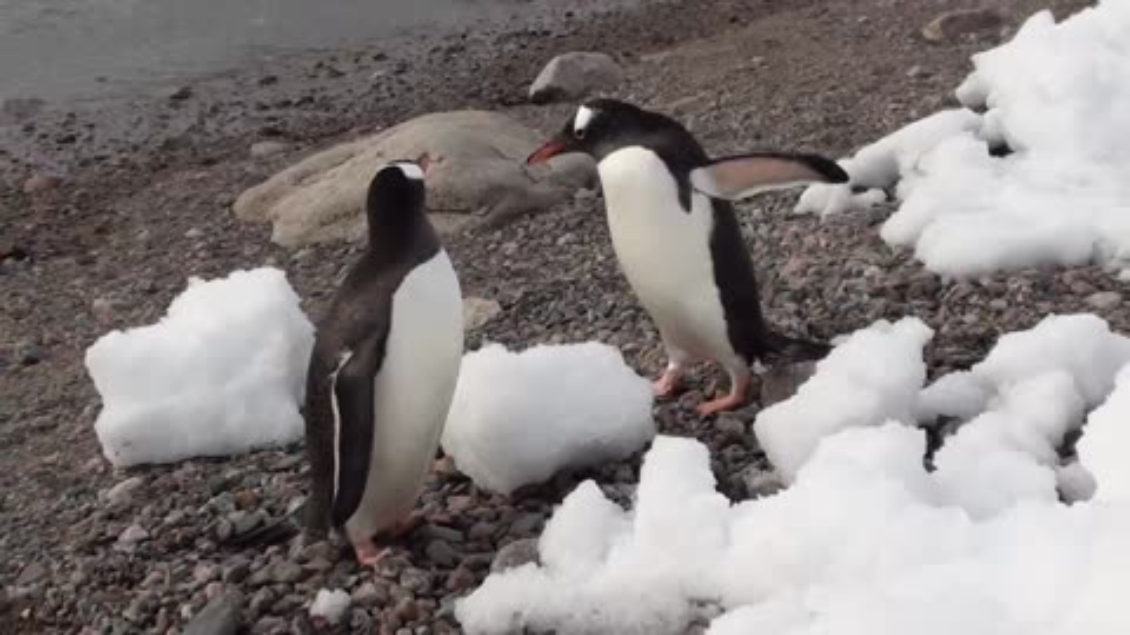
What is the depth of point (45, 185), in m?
8.445
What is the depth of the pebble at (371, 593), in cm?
310.0
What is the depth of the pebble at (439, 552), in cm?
328.9
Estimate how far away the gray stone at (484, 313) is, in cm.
503.9
